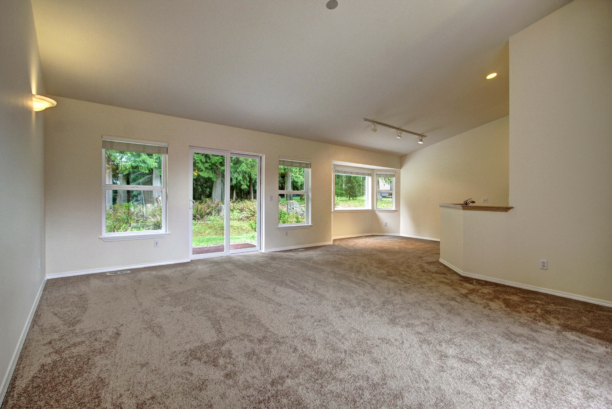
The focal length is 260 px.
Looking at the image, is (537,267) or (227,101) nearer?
(537,267)

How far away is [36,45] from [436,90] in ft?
16.8

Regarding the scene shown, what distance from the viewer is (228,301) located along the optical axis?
2807 millimetres

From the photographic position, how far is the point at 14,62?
184 cm

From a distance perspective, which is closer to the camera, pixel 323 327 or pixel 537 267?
pixel 323 327

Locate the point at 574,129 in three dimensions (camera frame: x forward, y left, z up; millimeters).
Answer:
(2850, -2986, 829)

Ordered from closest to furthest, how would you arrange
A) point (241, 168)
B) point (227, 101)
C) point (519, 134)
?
point (519, 134) → point (227, 101) → point (241, 168)

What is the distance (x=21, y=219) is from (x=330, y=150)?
5.60 m

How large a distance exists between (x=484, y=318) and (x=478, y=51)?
3216 millimetres

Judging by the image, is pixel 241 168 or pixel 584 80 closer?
pixel 584 80

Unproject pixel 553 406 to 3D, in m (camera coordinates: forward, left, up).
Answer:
(1.35, -1.30, -1.06)

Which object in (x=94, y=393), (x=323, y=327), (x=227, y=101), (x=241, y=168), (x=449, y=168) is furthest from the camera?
(x=449, y=168)

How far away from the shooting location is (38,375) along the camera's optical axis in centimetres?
160

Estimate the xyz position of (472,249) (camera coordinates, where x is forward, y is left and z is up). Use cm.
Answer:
(368, -239, -65)

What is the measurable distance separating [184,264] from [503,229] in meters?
4.81

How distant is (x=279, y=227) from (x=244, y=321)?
341 centimetres

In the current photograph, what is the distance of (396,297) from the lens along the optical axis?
9.44 feet

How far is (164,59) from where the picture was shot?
3002 mm

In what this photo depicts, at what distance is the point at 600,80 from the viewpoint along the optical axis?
8.84 ft

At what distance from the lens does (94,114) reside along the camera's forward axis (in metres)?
3.80

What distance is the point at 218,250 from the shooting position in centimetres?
505

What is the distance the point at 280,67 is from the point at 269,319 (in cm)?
295

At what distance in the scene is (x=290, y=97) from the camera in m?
4.03
